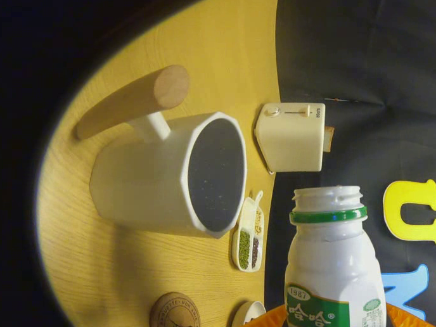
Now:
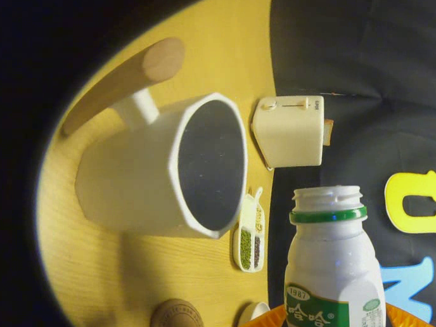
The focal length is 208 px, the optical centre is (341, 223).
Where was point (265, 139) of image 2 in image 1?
[267, 145]
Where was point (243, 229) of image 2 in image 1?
[242, 230]
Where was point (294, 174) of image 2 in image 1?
[295, 176]
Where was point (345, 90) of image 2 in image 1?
[348, 96]
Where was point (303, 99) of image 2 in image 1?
[305, 107]
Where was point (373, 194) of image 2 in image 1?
[372, 201]
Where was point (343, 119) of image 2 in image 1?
[344, 126]
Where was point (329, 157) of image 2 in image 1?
[329, 163]
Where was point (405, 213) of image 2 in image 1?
[402, 221]
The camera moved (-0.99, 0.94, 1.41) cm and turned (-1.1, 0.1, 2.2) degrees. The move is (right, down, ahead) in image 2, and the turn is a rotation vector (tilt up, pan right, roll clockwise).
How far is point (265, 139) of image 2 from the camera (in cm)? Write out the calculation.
Same point in image 1: (267, 145)
Lens distortion: too large to triangulate
Depth by eye ~ 42.8 cm
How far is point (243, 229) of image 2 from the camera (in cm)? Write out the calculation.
Same point in image 1: (242, 230)
Lens distortion: too large to triangulate
Depth by eye ~ 36.2 cm
